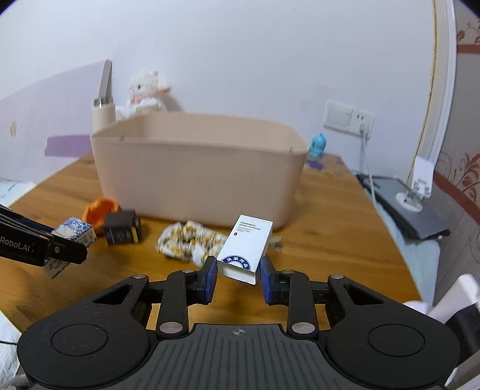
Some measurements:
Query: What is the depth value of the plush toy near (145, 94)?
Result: The depth at the plush toy near (145, 94) is 56.5 cm.
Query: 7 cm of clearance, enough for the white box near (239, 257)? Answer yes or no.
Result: Yes.
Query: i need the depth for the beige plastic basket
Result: The beige plastic basket lies at roughly 23.8 cm from the camera.
